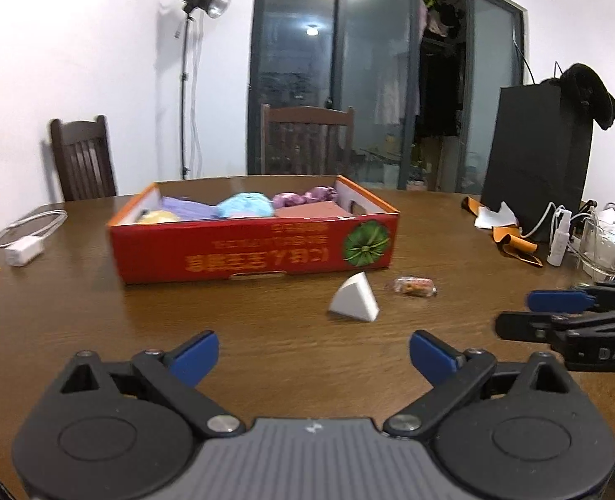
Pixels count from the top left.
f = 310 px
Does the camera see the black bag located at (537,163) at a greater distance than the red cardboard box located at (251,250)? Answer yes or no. Yes
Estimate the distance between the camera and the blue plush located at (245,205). 46.2 centimetres
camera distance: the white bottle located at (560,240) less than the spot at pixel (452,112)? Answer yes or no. Yes
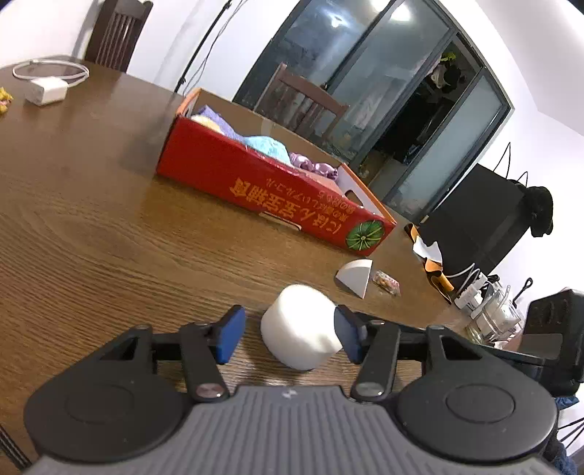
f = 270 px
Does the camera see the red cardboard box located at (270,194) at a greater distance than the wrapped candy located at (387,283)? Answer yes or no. No
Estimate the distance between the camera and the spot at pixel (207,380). 6.1 centimetres
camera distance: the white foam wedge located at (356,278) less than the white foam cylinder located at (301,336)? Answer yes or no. No
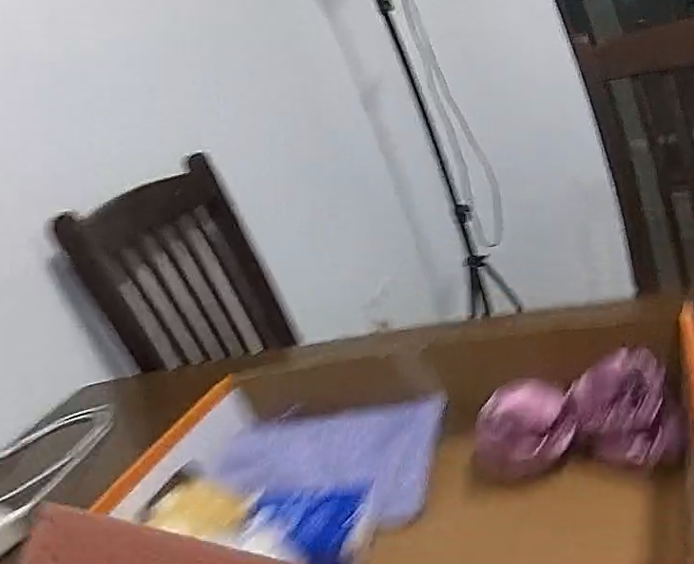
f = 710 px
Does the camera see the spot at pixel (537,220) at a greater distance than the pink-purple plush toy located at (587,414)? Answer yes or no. Yes
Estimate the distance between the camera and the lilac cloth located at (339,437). 45.4 centimetres
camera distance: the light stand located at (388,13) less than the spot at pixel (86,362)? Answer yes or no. No
